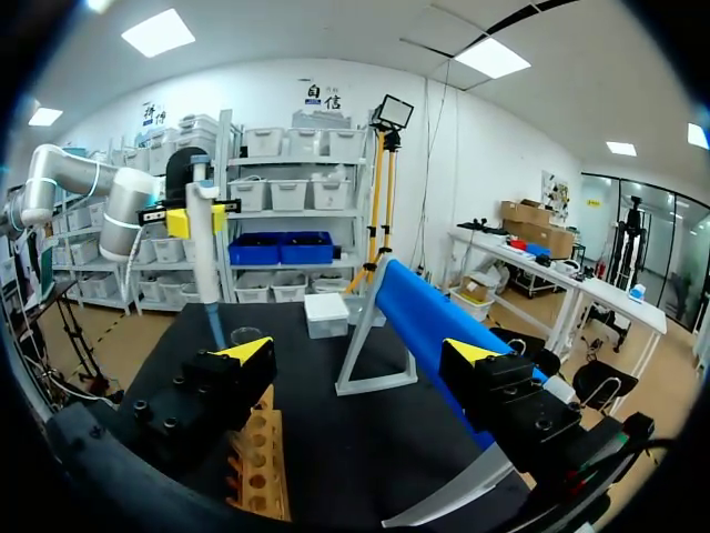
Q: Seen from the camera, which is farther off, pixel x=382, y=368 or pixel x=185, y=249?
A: pixel x=185, y=249
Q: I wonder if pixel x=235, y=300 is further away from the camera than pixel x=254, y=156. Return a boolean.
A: true
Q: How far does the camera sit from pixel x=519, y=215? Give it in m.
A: ~2.54 m
